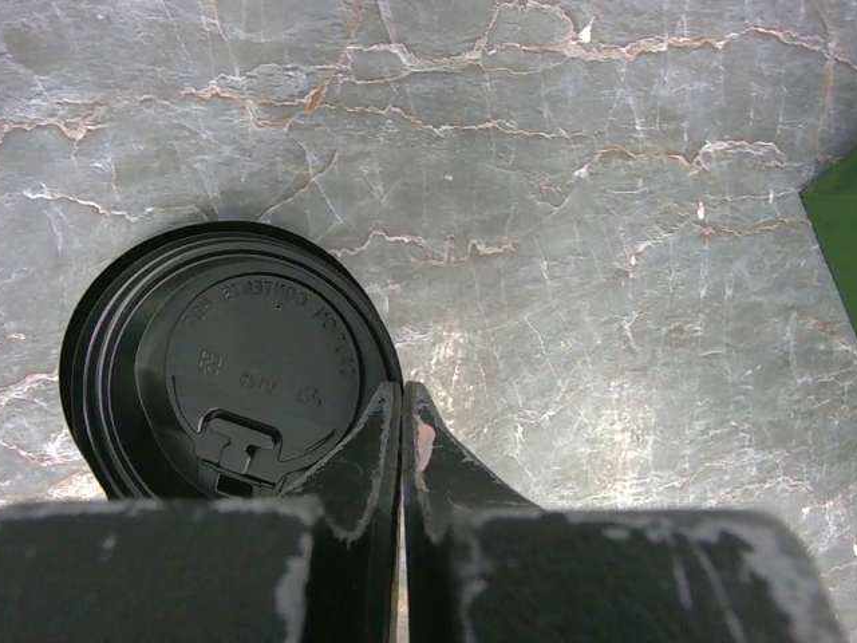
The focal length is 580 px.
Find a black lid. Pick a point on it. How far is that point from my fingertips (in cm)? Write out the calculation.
Where the fingertips would meet: at (401, 395), depth ≈ 14.9 cm
Black lid: at (228, 354), depth ≈ 17.7 cm
Ahead = object depth - fingertip depth = 17.7 - 14.9 = 2.8 cm
Right of the fingertips ≈ -5.4 cm
Down from the fingertips ≈ -0.9 cm
Straight-line distance = sqrt(ahead^2 + right^2 + down^2) = sqrt(2.8^2 + (-5.4)^2 + (-0.9)^2) = 6.1 cm
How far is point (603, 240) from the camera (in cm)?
21.2
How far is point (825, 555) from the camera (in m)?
0.28
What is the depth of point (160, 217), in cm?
17.5
